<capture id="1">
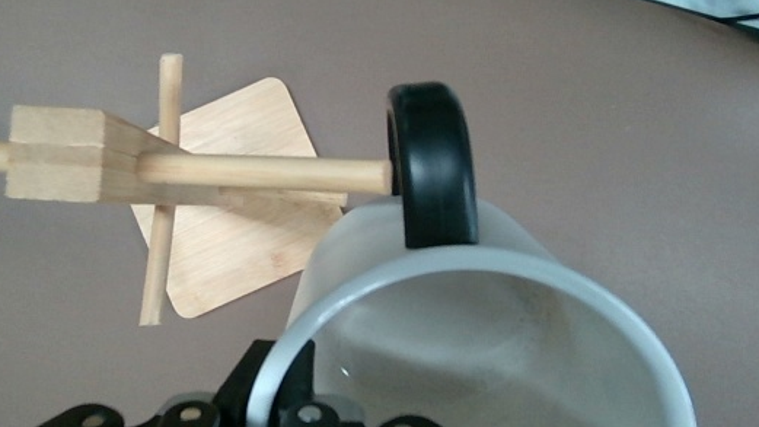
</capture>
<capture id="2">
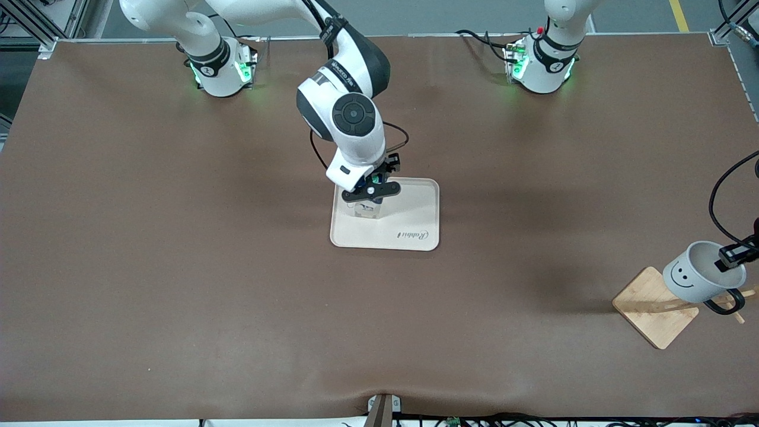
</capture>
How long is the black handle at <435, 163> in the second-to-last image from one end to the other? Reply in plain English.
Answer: The estimate for the length of the black handle at <435, 163> in the second-to-last image is 4.0cm.
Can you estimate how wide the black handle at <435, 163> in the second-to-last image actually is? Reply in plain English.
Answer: For the black handle at <435, 163> in the second-to-last image, the width is 1.8cm.
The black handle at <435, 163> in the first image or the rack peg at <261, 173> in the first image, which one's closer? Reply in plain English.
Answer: When the rack peg at <261, 173> in the first image and the black handle at <435, 163> in the first image are compared by distance to the camera, the closer is the black handle.
